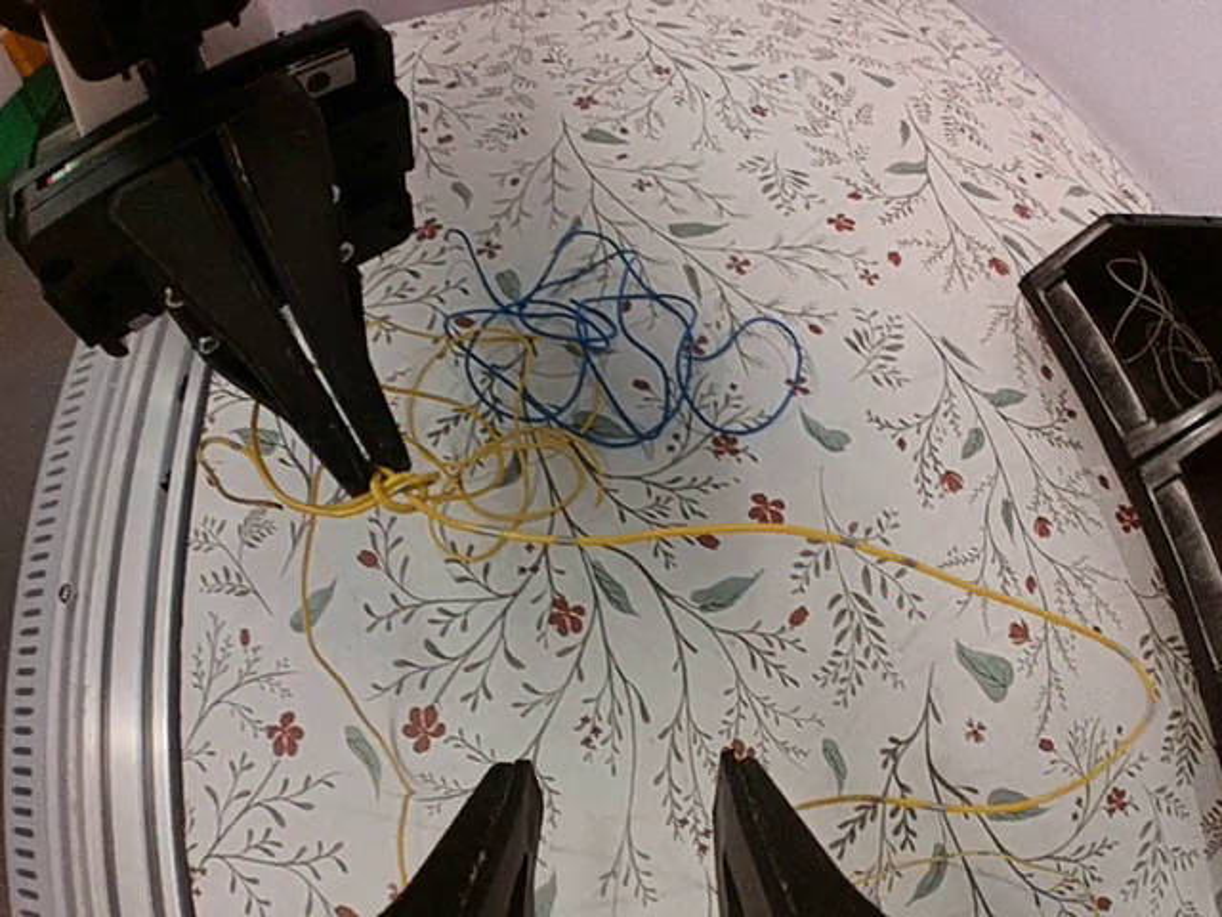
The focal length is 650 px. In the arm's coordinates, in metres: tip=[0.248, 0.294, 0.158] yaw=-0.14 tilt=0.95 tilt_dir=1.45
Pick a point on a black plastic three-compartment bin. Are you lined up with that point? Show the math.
Black plastic three-compartment bin: at (1121, 297)
Spot straight below the gripper: (633, 787)
Gap right in the picture ≈ 0.277 m
Gap up in the picture ≈ 0.207 m
Picture right, in the arm's axes = (cos(yaw), sin(yaw)) = (cos(-0.14), sin(-0.14)) = (0.990, -0.140)
Picture up, in the arm's axes = (-sin(yaw), cos(yaw)) = (0.140, 0.990)
Move = gap right · picture right + gap up · picture up = 0.277 · (0.990, -0.140) + 0.207 · (0.140, 0.990) = (0.303, 0.166) m
New position = tip + move = (0.248, 0.294) + (0.303, 0.166) = (0.551, 0.460) m
Distance to move = √(0.303² + 0.166²) = 0.345 m
Lined up (within 0.02 m)? 0.345 ≥ 0.02, so no
